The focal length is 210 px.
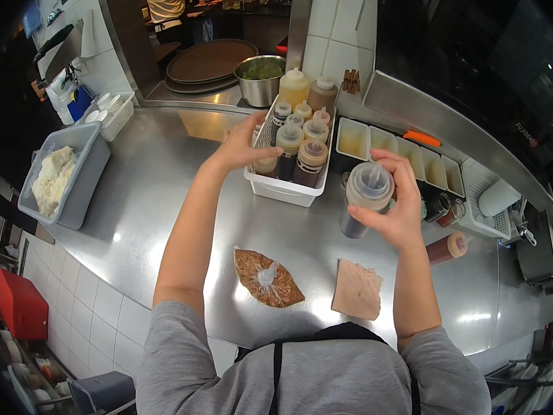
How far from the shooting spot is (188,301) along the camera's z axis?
0.850 feet

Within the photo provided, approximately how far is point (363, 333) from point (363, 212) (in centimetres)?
18.9

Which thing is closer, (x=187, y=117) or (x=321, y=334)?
(x=321, y=334)

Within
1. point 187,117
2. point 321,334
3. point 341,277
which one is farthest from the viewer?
point 187,117

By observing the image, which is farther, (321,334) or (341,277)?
(341,277)

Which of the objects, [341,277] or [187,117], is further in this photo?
[187,117]

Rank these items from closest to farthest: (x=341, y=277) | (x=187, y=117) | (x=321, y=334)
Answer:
(x=321, y=334), (x=341, y=277), (x=187, y=117)

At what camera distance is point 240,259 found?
0.443m

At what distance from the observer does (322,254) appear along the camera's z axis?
53.4 cm

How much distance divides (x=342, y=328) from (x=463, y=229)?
595mm

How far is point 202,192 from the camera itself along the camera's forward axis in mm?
299

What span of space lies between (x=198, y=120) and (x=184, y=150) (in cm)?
11.7

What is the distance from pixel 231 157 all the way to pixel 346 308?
0.394 m

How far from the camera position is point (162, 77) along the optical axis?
0.724 m

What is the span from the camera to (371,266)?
1.595ft

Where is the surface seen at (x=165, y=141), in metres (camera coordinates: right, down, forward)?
(-0.402, -0.237, 0.668)

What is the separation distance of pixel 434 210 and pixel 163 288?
67.8cm

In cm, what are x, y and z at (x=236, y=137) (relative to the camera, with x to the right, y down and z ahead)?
(-6.6, -11.5, 33.1)

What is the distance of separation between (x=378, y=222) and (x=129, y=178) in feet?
2.386

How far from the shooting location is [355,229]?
1.176ft

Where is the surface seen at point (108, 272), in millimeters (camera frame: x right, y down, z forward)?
(-480, 179, 440)

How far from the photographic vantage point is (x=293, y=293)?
0.413 meters

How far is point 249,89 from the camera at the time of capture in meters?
0.591
